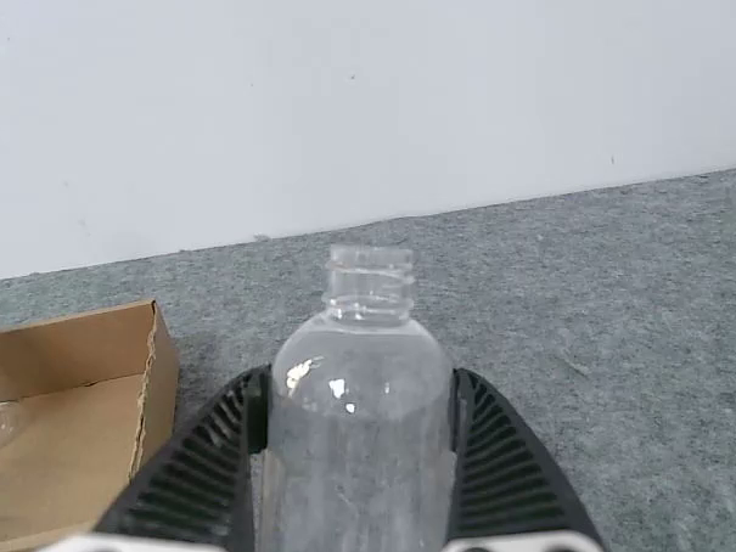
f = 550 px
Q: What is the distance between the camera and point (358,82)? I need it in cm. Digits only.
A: 42.4
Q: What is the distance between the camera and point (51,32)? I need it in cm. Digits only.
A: 38.9
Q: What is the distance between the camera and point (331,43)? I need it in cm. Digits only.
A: 41.0
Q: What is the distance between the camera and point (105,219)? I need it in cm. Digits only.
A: 46.9
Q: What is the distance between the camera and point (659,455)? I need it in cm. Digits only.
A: 24.4
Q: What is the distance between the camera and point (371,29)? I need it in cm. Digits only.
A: 40.7
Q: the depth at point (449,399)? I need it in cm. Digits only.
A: 12.1
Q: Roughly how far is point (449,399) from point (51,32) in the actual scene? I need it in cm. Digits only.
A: 41.3
